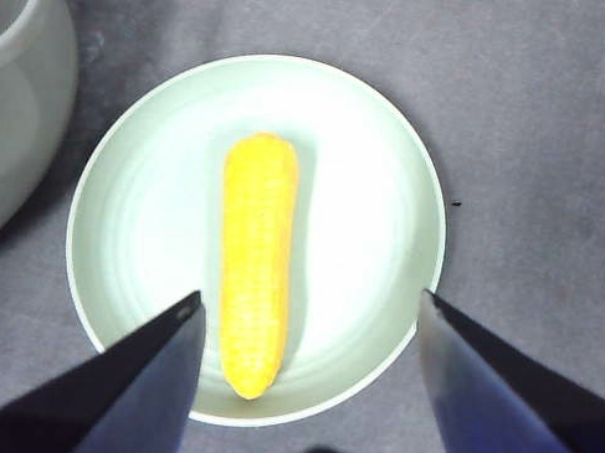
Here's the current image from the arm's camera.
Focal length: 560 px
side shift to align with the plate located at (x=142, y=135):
Left: 97mm
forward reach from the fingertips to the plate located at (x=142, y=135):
196mm
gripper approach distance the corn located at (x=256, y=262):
128mm
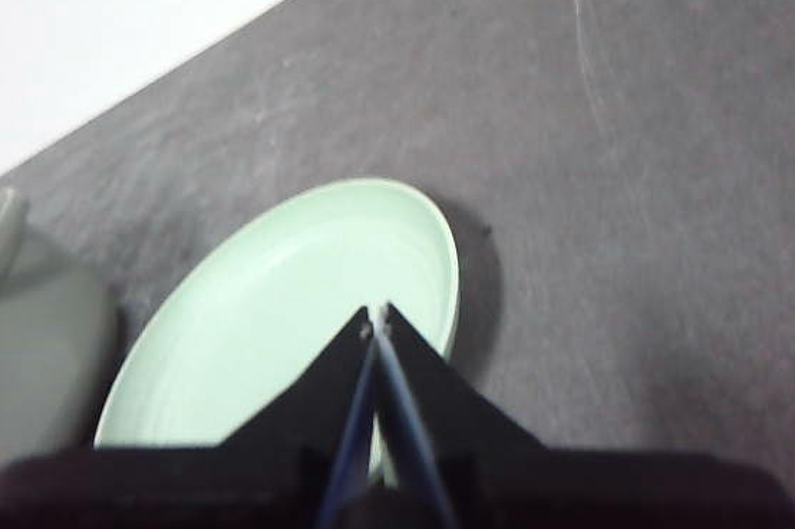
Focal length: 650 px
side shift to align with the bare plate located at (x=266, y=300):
Left: 60mm
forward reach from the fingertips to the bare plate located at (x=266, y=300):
191mm
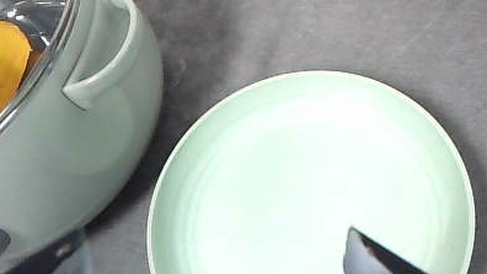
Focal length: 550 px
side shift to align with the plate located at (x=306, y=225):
Right: 57mm
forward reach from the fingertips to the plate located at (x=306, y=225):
190mm
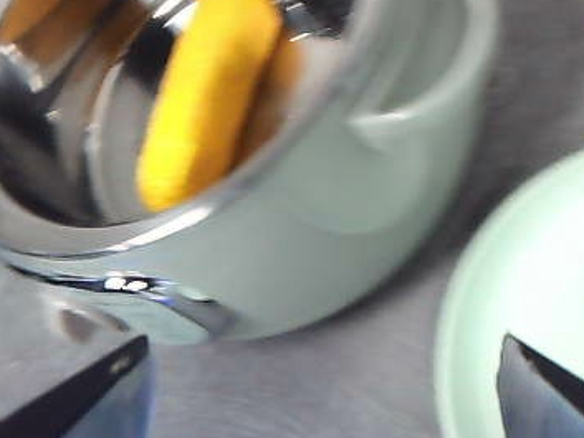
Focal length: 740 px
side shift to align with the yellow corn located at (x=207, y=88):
Left: 56mm
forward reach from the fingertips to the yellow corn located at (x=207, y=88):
234mm
